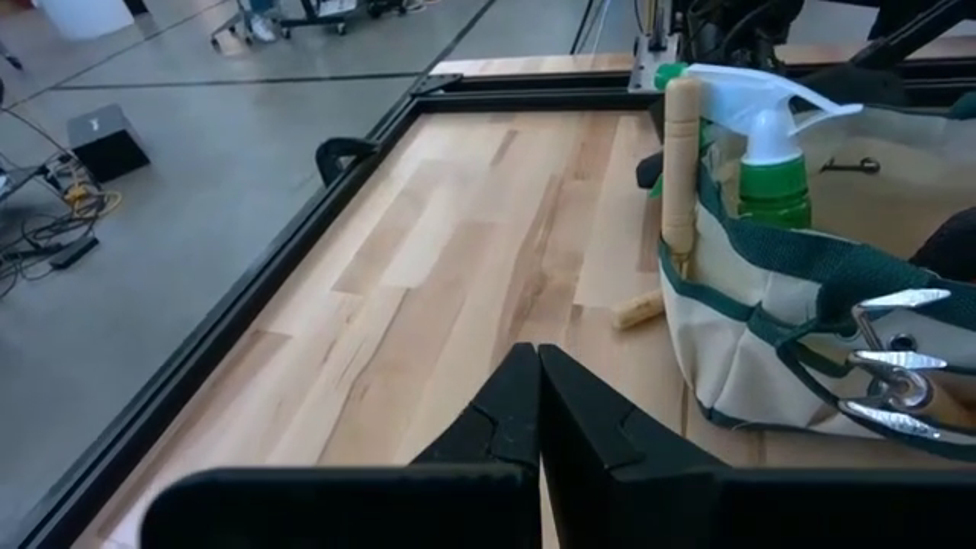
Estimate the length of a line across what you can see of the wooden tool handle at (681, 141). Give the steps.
True span ≈ 8.5 cm
Endpoints: (678, 256), (683, 78)
Span in pixels = sqrt((683 - 678)^2 + (256 - 78)^2) = 178 px
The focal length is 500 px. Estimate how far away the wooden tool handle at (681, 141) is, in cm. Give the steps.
Distance = focal length * true span / span in pixels = 500 * 8.5 / 178 = 23.9 cm
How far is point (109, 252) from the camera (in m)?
2.251
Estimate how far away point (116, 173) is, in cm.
283.1
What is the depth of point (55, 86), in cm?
403.6
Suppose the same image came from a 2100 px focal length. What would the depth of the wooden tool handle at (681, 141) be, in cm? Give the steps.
Distance = focal length * true span / span in pixels = 2100 * 8.5 / 178 = 100.3 cm
